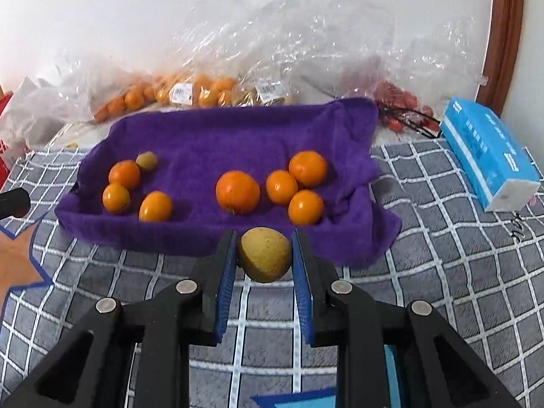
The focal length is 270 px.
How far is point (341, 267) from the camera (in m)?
0.21
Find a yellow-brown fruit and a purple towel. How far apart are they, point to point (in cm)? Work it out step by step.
Yellow-brown fruit: at (263, 254), depth ≈ 10.4 cm
Purple towel: at (242, 135), depth ≈ 36.8 cm
Gap across the image ≈ 8.7 cm
Depth gap = 36.8 − 10.4 = 26.4 cm
Total distance = √(gap across the image² + depth gap²) = √(8.7² + 26.4²) = 27.8 cm
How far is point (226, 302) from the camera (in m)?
0.08
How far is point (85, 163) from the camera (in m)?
0.29
